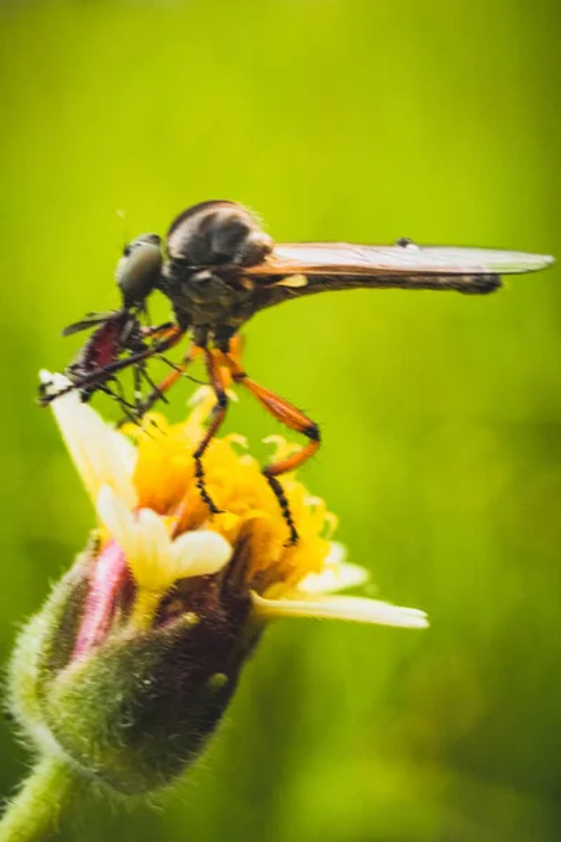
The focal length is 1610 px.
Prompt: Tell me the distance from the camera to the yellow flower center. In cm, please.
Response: 5.1 cm

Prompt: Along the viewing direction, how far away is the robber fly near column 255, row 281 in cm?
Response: 5.3 cm

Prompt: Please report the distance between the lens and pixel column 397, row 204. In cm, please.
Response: 6.0 cm

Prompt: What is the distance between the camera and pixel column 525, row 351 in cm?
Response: 6.1 cm

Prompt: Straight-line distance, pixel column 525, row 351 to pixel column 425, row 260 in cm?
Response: 0.8 cm

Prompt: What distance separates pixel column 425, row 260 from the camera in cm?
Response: 5.4 cm

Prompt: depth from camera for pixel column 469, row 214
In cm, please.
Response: 6.1 cm

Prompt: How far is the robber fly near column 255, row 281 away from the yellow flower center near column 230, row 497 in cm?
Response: 0.7 cm

